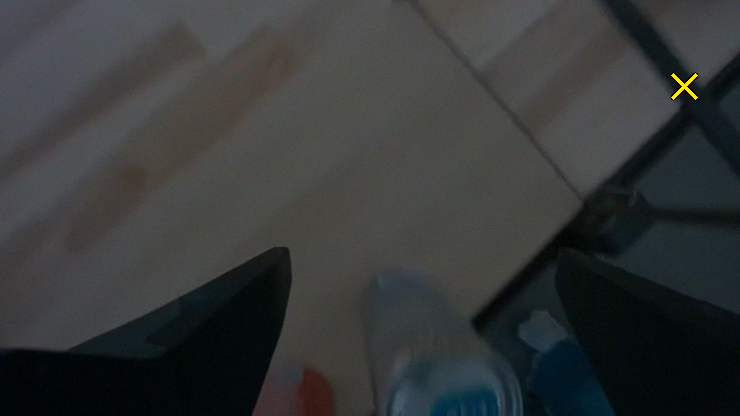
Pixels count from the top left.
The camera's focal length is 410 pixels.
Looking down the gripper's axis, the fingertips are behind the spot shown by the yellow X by 5.9 centimeters.
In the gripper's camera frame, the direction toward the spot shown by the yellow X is up.
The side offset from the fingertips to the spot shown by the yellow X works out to 10.1 centimeters to the right.
